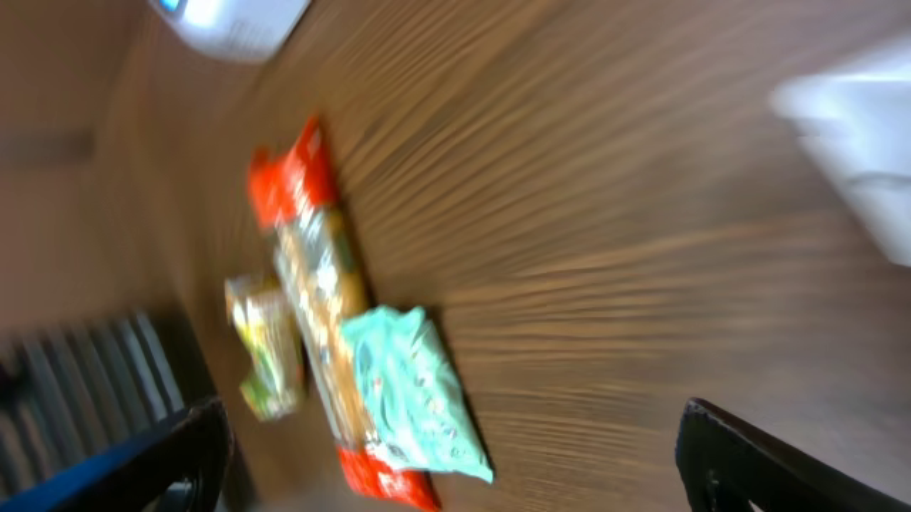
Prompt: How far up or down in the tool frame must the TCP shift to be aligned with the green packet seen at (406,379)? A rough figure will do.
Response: 13 cm down

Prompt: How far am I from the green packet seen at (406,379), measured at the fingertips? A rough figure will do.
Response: 22 cm

